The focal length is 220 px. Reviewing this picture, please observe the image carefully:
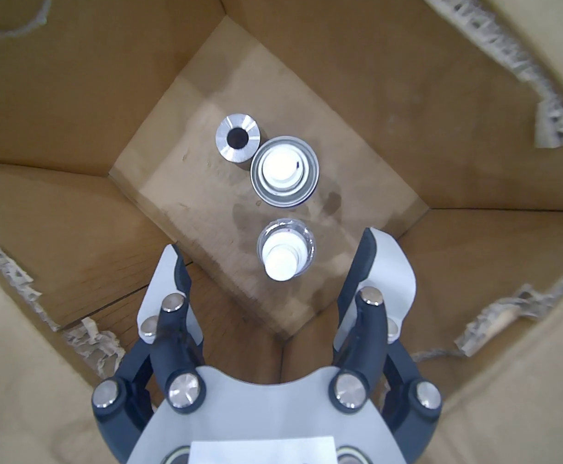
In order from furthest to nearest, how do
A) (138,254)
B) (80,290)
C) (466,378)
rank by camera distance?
1. (138,254)
2. (80,290)
3. (466,378)

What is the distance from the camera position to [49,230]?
0.14 metres

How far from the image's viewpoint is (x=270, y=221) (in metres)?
0.24

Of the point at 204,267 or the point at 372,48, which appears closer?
the point at 372,48

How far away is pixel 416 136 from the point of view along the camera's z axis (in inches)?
6.03

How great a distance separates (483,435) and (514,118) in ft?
0.44

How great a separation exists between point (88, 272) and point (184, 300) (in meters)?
0.11

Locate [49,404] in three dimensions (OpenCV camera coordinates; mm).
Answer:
(-115, 86, 99)

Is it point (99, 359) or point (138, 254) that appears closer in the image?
point (99, 359)

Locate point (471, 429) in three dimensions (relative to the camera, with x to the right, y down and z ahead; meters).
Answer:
(0.080, 0.083, 0.086)

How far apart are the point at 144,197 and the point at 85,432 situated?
0.689 feet

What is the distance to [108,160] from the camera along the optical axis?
0.768ft

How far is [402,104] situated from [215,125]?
0.18 metres

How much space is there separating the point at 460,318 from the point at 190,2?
305mm

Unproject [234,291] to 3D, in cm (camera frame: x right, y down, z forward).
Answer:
(-5.4, 6.9, 25.4)

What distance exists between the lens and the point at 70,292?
128 millimetres

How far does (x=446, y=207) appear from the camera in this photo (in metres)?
0.20

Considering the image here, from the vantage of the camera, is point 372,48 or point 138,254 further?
point 138,254

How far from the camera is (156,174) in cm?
24.3

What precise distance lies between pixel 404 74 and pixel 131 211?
0.27 meters

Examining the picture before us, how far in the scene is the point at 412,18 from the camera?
0.284ft

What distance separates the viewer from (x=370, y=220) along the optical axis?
0.23 meters

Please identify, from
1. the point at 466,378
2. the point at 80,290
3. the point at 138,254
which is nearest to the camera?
the point at 466,378
